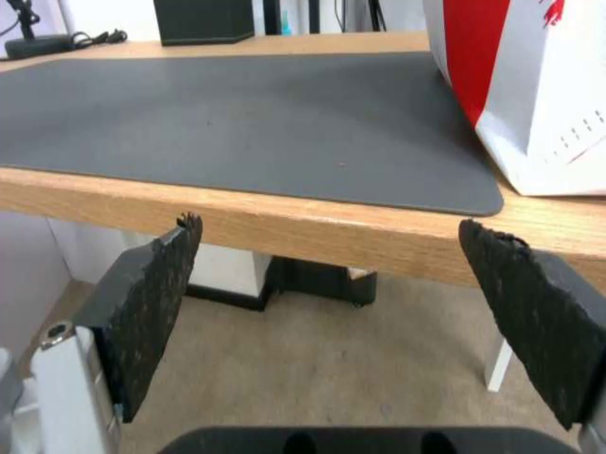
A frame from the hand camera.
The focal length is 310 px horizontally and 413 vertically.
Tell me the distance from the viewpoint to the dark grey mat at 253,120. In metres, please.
0.300 m.

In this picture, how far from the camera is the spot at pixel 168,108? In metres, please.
0.348 m.

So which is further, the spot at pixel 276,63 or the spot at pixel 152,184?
The spot at pixel 276,63.

